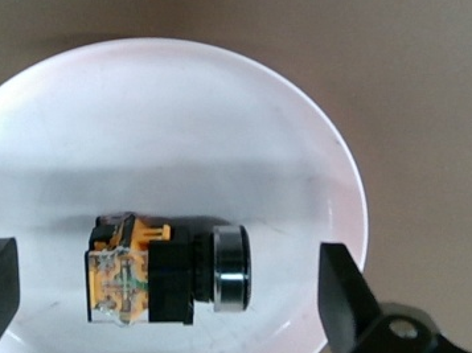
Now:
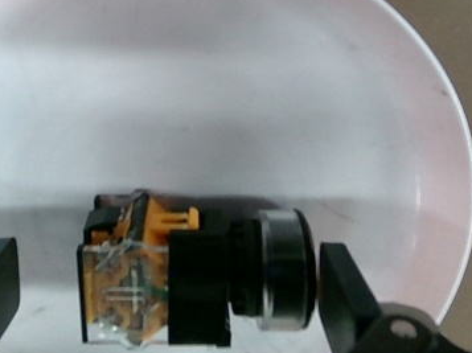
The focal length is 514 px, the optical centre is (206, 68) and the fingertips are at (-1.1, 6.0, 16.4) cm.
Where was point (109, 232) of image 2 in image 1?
[106, 242]
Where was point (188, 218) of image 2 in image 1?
[162, 232]
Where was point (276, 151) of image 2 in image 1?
[227, 184]
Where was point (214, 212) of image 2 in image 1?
[182, 227]
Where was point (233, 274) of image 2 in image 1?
[194, 271]
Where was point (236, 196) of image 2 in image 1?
[199, 216]
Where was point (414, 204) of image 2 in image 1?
[328, 221]
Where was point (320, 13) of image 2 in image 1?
[254, 90]
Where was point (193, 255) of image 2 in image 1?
[166, 258]
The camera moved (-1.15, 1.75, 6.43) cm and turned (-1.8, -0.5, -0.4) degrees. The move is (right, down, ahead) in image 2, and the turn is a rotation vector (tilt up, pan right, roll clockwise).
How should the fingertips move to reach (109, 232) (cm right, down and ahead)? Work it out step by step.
Match in image 1: (106, 242)
Lens distortion: small
Corrected for the turn = (106, 242) rotated by (1.8, 0.5, 0.4) degrees = (110, 223)
Disparity in y = 223 − 232 = -9 px, too small to triangulate
Depth by eye ≈ 14.7 cm
Right of the camera = (x − centre x) × depth / focal length = (109 − 206) × 14.7 / 514 = -2.8 cm
Down from the camera = (y − centre y) × depth / focal length = (232 − 68) × 14.7 / 514 = 4.7 cm
Offset = (right, down, depth) − fingertips = (-2.8, 4.7, 14.7) − (-1.1, 6.0, 16.4) = (-1.7, -1.3, -1.7) cm
Between the fingers? maybe
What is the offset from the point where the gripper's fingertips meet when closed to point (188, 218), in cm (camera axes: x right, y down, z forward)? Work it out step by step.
Match in image 1: (162, 232)
Lens distortion: small
Corrected for the turn = (162, 232) rotated by (1.8, 0.5, 0.4) degrees = (166, 214)
Disparity in x = 166 − 188 = -22 px
Pixels from centre = 166 − 206 = -40 px
Depth = (focal length × move right − pixels from centre × move ahead) / disparity = (514 × (-1.15) − (-40) × 6.43) / (-22) = (-591.1 − (-257.2)) / (-22) = -333.9 / (-22) = 15.2 cm
Right of the camera = (x − centre x) × depth / focal length = (188 − 206) × 15.2 / 514 = -0.5 cm
Down from the camera = (y − centre y) × depth / focal length = (218 − 68) × 15.2 / 514 = 4.4 cm
Offset = (right, down, depth) − fingertips = (-0.5, 4.4, 15.2) − (-1.1, 6.0, 16.4) = (0.6, -1.6, -1.2) cm
Between the fingers? maybe
